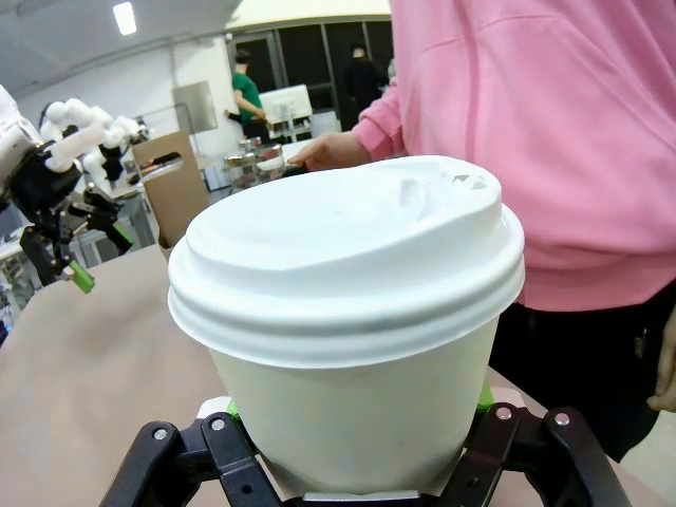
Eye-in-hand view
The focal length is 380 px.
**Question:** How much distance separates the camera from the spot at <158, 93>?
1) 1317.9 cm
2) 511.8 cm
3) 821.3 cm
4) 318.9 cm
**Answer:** 2

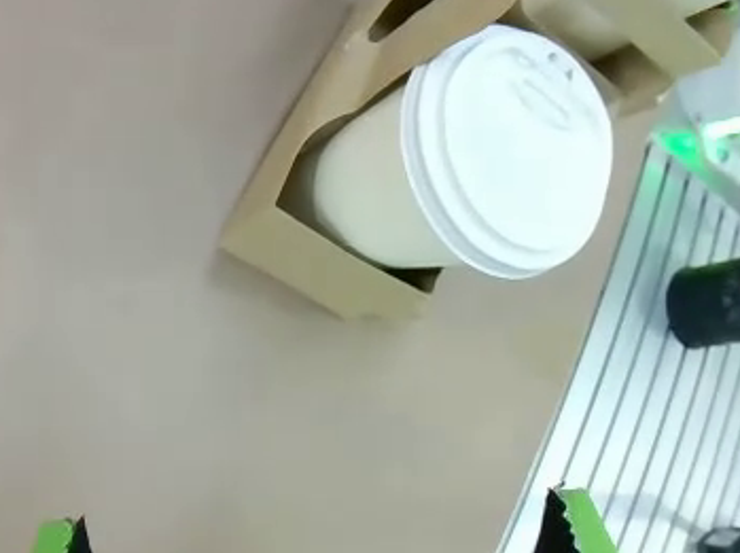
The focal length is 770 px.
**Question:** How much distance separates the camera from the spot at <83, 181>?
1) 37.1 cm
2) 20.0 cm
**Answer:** 1

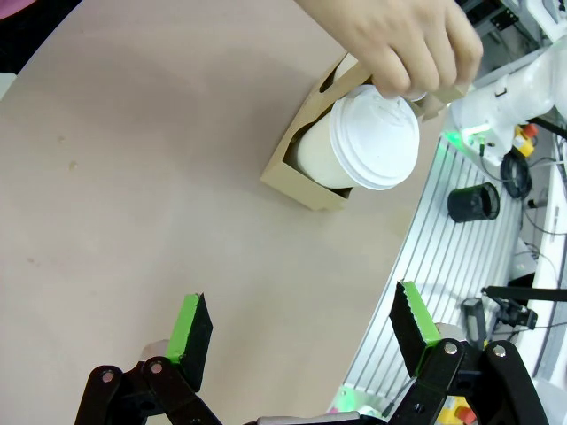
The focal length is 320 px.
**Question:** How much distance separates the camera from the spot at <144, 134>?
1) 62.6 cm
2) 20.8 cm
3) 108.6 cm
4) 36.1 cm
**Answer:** 4

